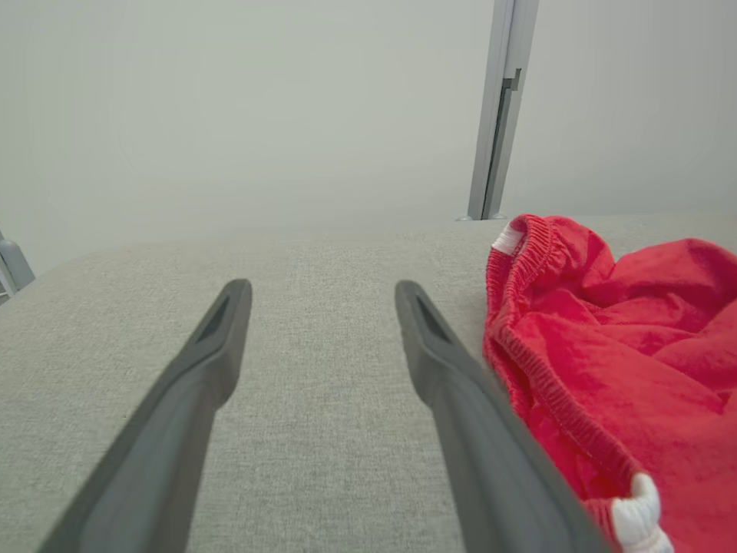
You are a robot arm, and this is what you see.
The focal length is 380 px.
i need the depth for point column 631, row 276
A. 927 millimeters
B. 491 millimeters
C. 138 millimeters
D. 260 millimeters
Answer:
D.
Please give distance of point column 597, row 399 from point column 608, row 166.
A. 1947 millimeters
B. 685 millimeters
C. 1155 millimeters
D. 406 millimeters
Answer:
B.
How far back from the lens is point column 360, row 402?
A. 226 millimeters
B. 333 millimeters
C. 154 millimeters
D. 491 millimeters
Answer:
A.
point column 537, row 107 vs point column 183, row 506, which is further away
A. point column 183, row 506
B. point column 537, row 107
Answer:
B.
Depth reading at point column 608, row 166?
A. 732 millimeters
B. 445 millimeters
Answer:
A.
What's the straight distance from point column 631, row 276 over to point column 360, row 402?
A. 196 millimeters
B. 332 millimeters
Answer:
A.
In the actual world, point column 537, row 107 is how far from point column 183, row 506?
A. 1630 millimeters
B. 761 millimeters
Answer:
B.
